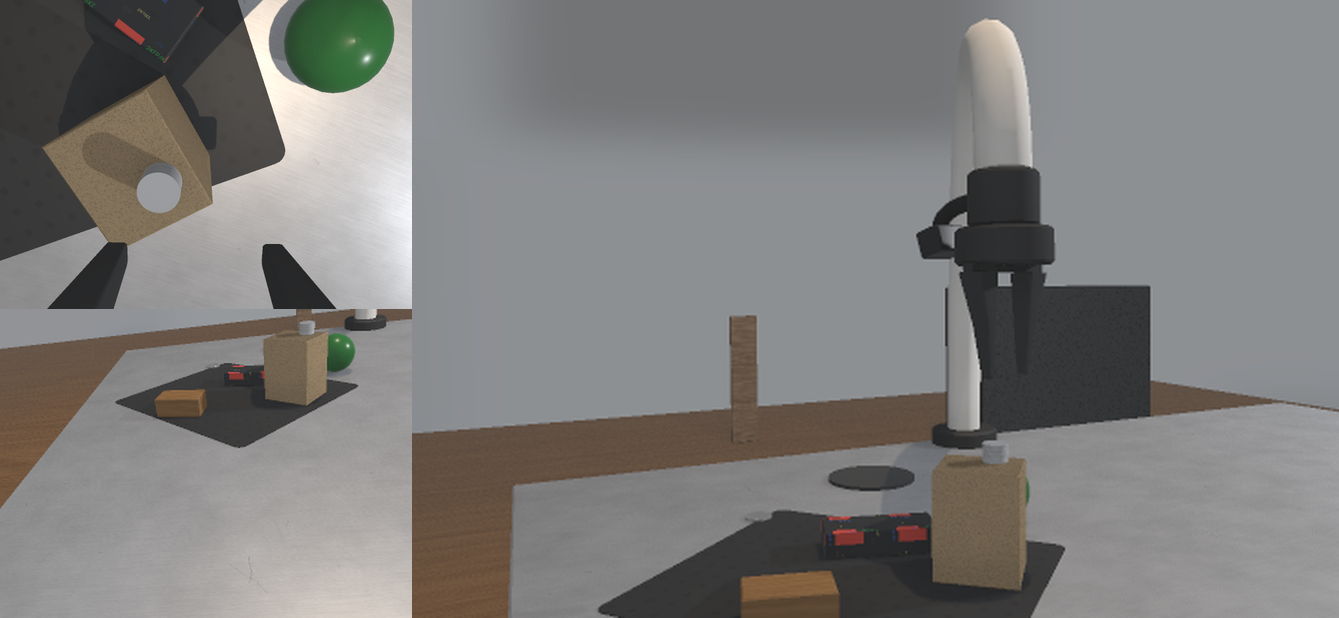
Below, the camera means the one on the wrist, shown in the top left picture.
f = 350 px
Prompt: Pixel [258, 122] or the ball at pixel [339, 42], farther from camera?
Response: My answer is pixel [258, 122].

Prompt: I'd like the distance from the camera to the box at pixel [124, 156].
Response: Depth: 167 millimeters.

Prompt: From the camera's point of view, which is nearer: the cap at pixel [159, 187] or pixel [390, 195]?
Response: Pretty sure it's the cap at pixel [159, 187].

